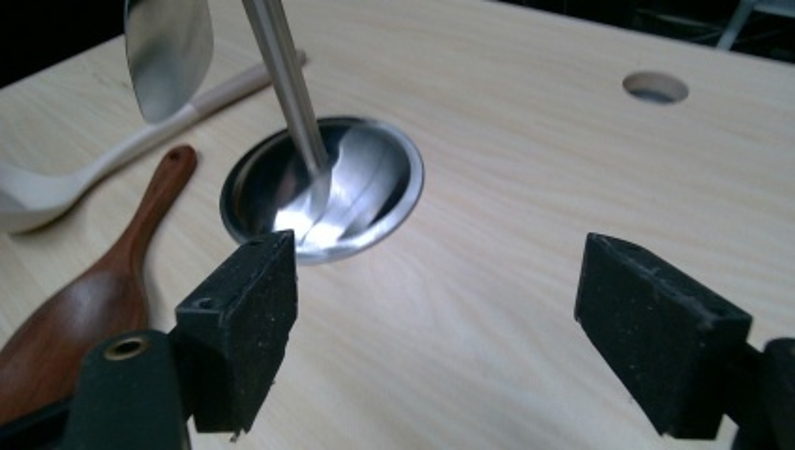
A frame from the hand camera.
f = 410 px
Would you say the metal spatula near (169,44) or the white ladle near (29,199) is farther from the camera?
white ladle
